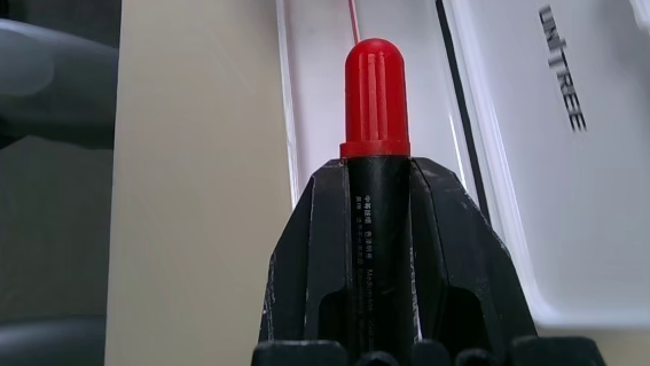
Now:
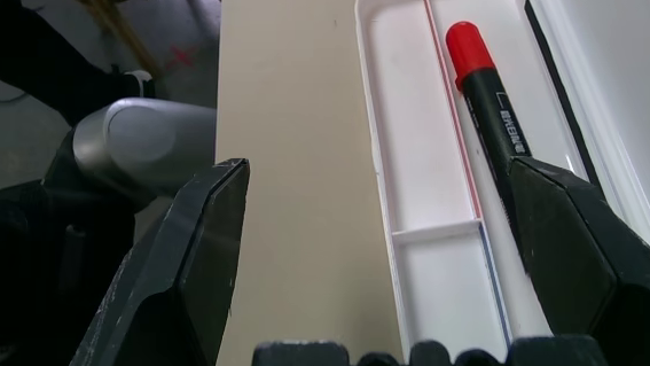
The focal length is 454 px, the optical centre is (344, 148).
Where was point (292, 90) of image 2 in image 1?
[206, 47]
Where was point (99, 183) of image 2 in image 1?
out of view
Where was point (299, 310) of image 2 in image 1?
[205, 267]
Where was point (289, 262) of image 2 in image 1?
[196, 221]
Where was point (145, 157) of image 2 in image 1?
[13, 90]
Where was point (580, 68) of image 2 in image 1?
[475, 66]
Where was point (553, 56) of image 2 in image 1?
[454, 51]
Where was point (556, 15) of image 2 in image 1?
[461, 14]
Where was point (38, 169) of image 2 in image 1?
out of view
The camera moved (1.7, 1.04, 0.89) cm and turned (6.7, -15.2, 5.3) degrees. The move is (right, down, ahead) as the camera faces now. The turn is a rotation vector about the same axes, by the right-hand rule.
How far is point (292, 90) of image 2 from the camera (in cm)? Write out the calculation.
In image 1: (206, 47)
Lens distortion: small
Without the rotation = (206, 47) rotated by (-6.7, 15.2, -5.3) degrees = (326, 112)
Shift in x = 326 - 292 = 34 px
Pixels from centre = 326 - 344 = -18 px
Depth = (focal length × move right - pixels from centre × move ahead) / shift = (454 × 1.7 - (-18) × 0.89) / 34 = (771.8 - (-16.02)) / 34 = 787.82 / 34 = 23.2 cm
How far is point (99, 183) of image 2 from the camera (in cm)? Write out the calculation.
In image 1: out of view, so can't triangulate
Depth by eye ≈ 37.3 cm
